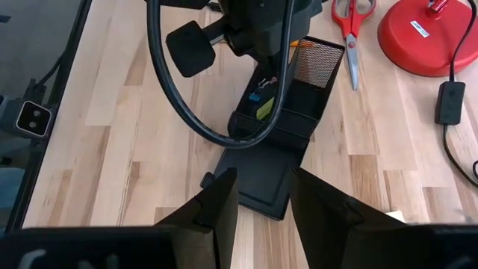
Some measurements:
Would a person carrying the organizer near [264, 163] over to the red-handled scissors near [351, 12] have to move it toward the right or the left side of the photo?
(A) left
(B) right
(B)
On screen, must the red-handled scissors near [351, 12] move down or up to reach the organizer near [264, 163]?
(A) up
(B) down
(B)
